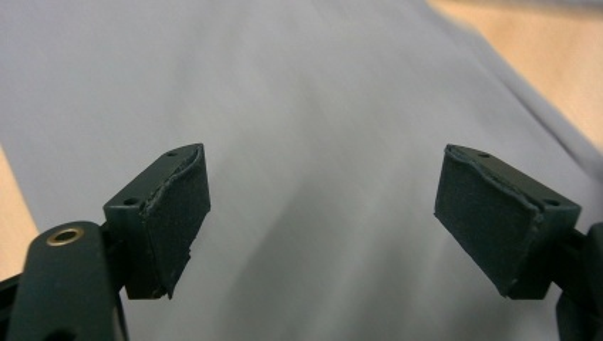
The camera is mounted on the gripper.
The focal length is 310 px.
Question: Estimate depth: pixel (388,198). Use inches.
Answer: about 5.3in

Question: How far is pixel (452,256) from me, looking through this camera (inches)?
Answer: about 4.9in

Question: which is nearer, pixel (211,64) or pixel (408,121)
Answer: pixel (408,121)

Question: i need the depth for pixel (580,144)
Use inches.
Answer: about 5.6in

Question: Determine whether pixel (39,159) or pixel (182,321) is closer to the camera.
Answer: pixel (182,321)

